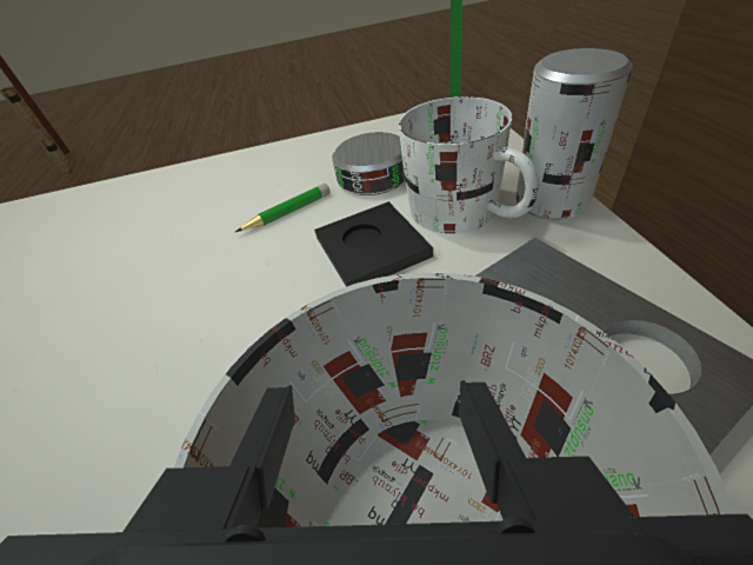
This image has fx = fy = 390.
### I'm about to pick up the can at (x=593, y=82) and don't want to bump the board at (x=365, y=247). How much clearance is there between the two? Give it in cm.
10.1 cm

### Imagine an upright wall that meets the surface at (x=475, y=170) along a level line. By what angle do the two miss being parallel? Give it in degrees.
2°

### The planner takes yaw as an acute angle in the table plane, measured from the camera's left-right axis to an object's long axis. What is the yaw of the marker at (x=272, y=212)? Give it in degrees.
35°

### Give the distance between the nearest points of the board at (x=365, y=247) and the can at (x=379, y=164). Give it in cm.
2.9 cm

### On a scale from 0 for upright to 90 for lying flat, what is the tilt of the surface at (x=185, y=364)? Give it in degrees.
90°

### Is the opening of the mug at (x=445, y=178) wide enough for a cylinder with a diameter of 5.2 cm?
yes

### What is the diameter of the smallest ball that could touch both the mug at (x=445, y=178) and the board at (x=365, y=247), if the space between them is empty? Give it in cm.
1.1 cm

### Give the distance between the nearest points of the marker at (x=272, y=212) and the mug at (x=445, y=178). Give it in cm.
9.1 cm

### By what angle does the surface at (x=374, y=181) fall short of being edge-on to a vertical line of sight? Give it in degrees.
0°

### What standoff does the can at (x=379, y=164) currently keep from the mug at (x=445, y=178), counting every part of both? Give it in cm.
2.3 cm

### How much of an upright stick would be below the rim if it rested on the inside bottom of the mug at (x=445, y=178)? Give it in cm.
8.5 cm

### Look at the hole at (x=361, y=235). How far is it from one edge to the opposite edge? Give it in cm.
3.6 cm

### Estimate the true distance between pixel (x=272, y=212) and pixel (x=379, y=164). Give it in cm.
12.0 cm

